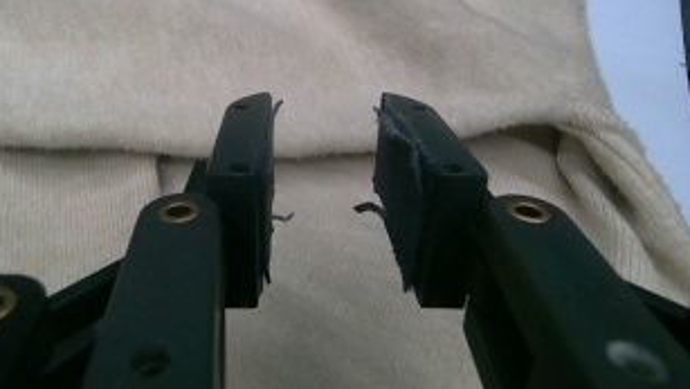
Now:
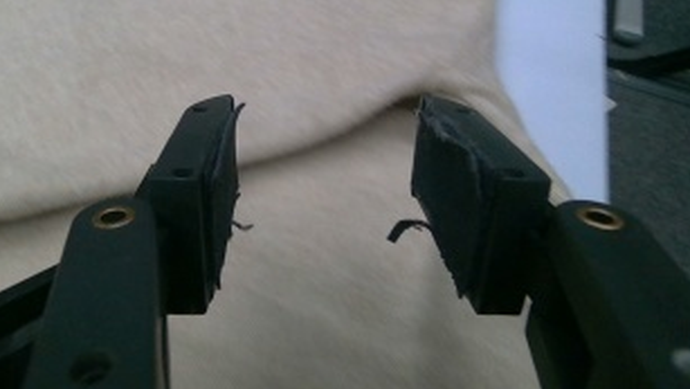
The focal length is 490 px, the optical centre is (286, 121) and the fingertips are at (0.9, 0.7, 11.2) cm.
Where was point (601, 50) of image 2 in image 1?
[686, 80]
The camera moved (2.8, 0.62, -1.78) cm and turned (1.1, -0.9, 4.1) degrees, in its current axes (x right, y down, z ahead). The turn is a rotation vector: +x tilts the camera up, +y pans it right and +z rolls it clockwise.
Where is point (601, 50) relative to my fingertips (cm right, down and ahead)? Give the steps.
In image 1: (686, 80)
Lens distortion: small
Corrected for the turn = (686, 80) rotated by (-1.1, 0.9, -4.1) degrees = (694, 60)
Parallax in x = 694 - 601 = 93 px
Pixels from centre = 694 - 286 = 408 px
Depth = (focal length × move right - pixels from centre × move ahead) / parallax = (490 × 2.8 - 408 × (-1.78)) / 93 = (1372 - (-726.24)) / 93 = 2098.24 / 93 = 22.6 cm
Right of the camera = (x - centre x) × depth / focal length = (601 - 286) × 22.6 / 490 = 14.5 cm
Down from the camera = (y - centre y) × depth / focal length = (50 - 121) × 22.6 / 490 = -3.3 cm
Offset = (right, down, depth) - fingertips = (14.5, -3.3, 22.6) - (0.9, 0.7, 11.2) = (13.6, -4.0, 11.4) cm
Would the fingertips close on that exact spot? no
